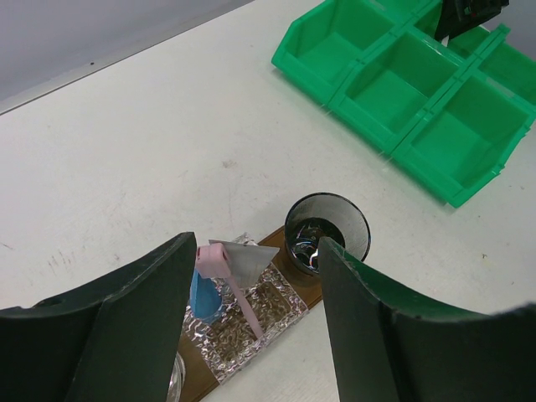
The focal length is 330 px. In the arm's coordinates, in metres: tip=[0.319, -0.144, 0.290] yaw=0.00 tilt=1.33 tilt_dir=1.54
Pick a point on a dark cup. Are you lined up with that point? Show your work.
Dark cup: pixel (322, 213)
Spot straight below the gripper: (243, 297)
Gap right in the picture ≈ 0.081 m
Gap up in the picture ≈ 0.094 m
Picture right, in the arm's axes = (cos(yaw), sin(yaw)) = (cos(0.00), sin(0.00)) = (1.000, 0.000)
Picture up, in the arm's axes = (-sin(yaw), cos(yaw)) = (0.000, 1.000)
Move = gap right × picture right + gap up × picture up = 0.081 × (1.000, 0.000) + 0.094 × (0.000, 1.000) = (0.081, 0.094) m
New position = tip + move = (0.319, -0.144) + (0.081, 0.094) = (0.400, -0.050) m
Distance to move = √(0.081² + 0.094²) = 0.124 m
Lined up (within 0.02 m)? 0.124 ≥ 0.02, so no
